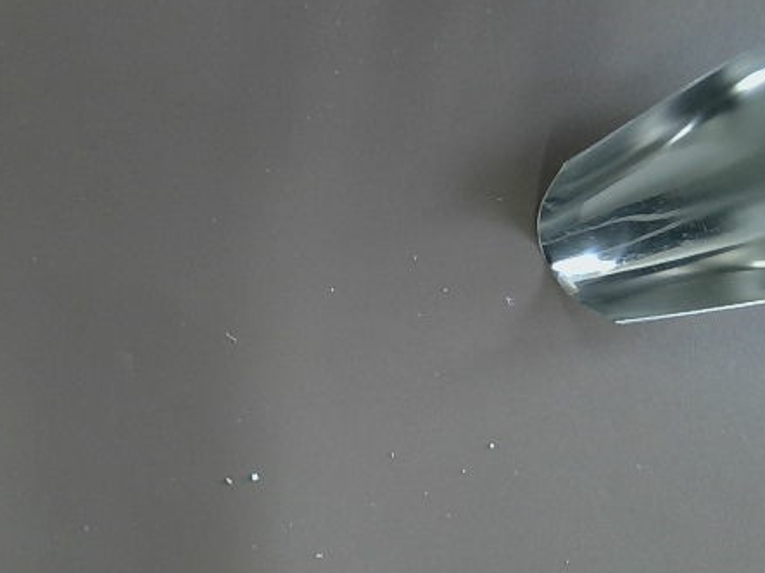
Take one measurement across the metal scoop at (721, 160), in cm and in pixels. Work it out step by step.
True span ≈ 9.2 cm
Endpoints: (707, 75), (745, 306)
Span in the image = √((745 − 707)² + (306 − 75)²) = 234 px
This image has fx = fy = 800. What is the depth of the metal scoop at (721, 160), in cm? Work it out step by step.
Distance = focal length × true span ÷ span in the image = 800 × 9.2 ÷ 234 = 31.5 cm
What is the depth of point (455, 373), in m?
0.340
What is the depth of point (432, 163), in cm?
33.4
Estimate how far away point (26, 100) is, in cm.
32.6
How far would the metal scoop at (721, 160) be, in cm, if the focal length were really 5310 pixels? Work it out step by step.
Distance = focal length × true span ÷ span in the image = 5310 × 9.2 ÷ 234 = 208.8 cm
